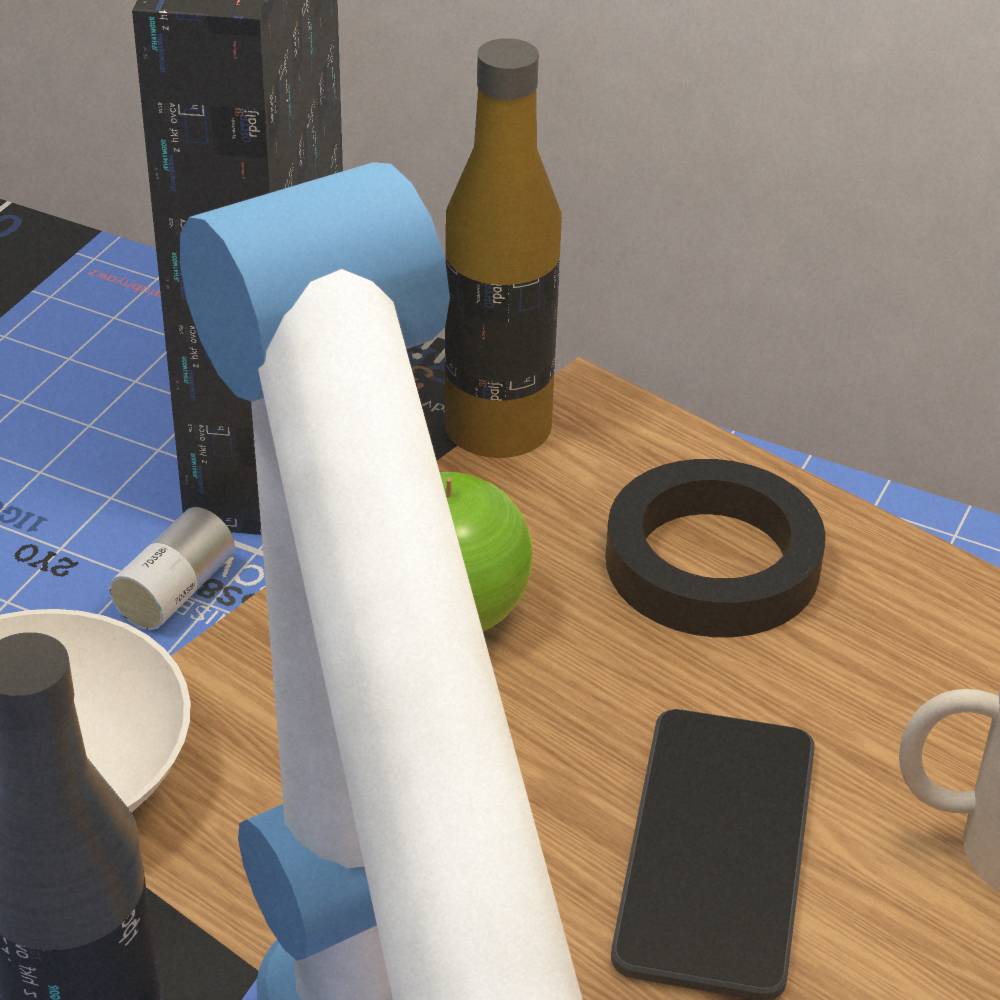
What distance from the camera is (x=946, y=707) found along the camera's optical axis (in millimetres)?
902

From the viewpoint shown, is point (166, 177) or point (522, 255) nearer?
point (166, 177)

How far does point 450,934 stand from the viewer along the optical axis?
1.598 ft

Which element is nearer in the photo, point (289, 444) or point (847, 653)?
point (289, 444)

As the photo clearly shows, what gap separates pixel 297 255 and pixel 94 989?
320mm

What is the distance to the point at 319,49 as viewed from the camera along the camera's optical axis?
1074 millimetres

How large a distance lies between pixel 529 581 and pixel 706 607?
9.6 cm

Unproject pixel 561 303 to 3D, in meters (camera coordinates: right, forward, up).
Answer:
(0.047, 1.612, 0.149)

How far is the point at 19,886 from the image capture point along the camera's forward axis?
2.449ft

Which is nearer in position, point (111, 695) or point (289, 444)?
point (289, 444)

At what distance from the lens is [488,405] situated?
1.138 m

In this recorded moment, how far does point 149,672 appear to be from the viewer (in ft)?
3.257

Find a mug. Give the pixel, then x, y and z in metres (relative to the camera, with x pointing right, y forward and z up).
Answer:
[962, 802], at (0.205, 0.940, -0.134)

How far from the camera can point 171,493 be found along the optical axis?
3.716 ft

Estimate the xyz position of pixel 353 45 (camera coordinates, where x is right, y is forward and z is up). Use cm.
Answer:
(-10.8, 155.7, 33.4)

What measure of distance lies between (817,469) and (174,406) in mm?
353

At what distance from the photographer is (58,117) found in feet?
5.708

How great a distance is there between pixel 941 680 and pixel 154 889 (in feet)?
1.287
